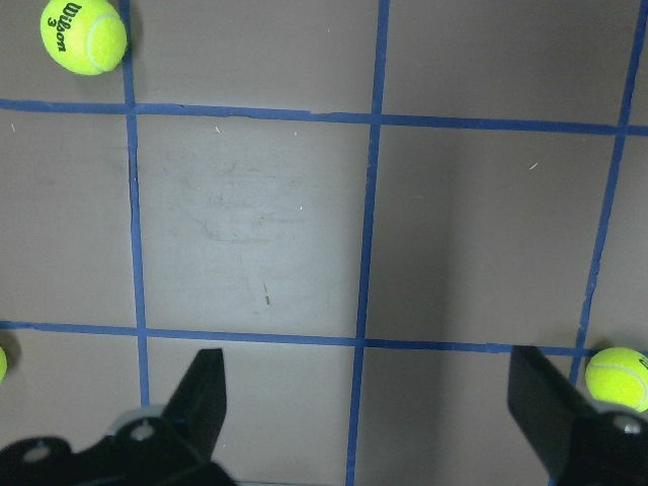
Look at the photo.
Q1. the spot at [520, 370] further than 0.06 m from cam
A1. yes

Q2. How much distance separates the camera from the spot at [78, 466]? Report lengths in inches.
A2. roughly 3.8 in

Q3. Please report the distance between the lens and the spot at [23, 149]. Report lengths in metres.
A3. roughly 0.473 m

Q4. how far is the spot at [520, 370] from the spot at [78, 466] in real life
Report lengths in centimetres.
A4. roughly 11.3 cm

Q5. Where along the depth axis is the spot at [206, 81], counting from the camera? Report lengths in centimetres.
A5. roughly 45.6 cm

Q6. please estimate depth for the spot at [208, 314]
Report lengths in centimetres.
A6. roughly 51.6 cm

